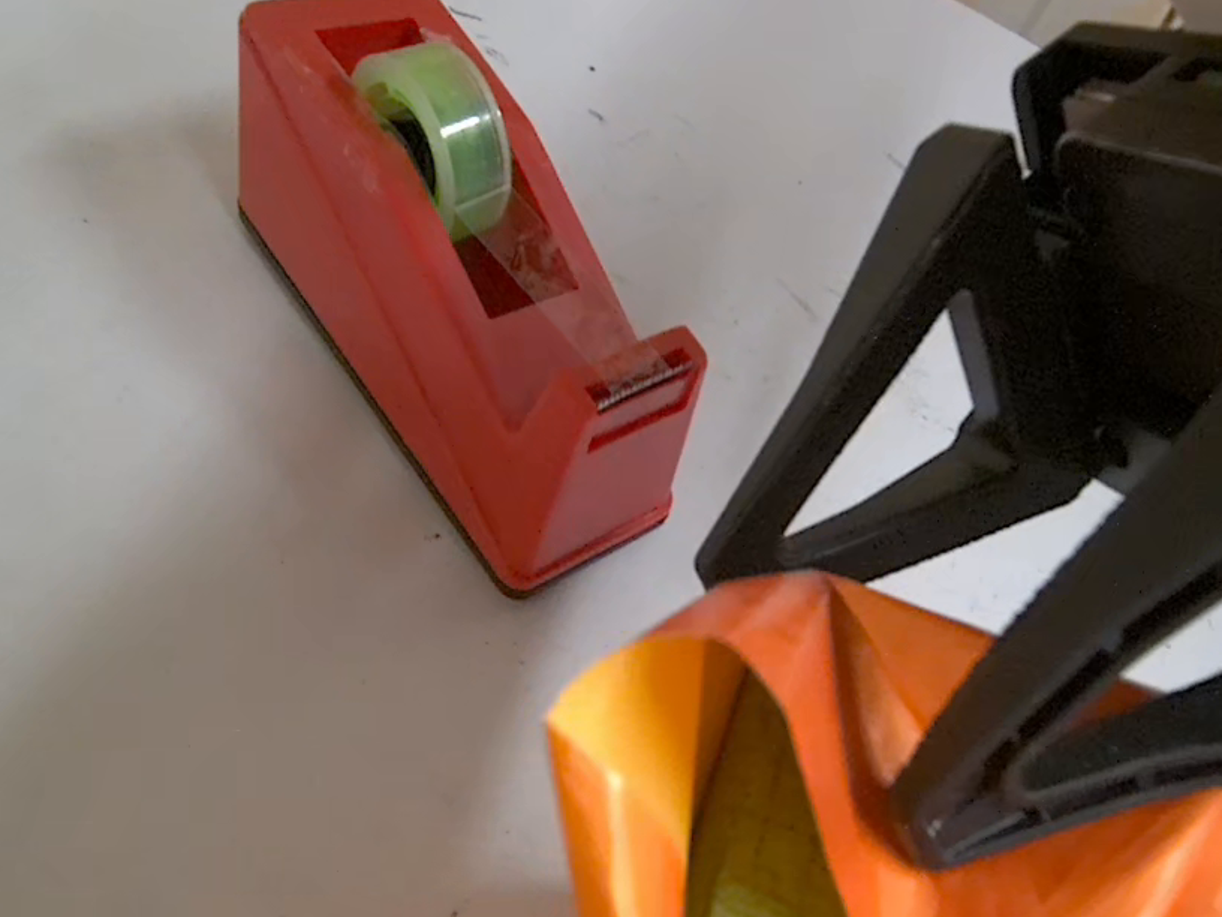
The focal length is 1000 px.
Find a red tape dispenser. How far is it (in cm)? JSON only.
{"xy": [403, 198], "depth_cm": 24.9}
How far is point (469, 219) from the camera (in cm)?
25.5
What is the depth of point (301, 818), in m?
0.231
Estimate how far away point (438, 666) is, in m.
0.261
